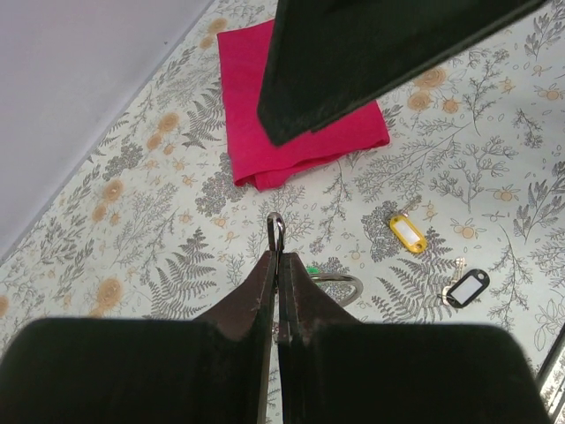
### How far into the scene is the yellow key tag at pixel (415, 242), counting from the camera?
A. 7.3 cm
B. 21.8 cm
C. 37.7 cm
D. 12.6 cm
C. 37.7 cm

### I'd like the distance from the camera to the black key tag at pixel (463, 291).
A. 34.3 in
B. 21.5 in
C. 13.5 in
C. 13.5 in

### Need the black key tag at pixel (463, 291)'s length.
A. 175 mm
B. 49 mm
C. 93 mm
B. 49 mm

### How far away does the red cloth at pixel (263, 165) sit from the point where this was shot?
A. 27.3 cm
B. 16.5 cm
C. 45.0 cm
C. 45.0 cm

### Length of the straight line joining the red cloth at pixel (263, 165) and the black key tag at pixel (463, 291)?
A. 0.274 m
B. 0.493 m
A. 0.274 m

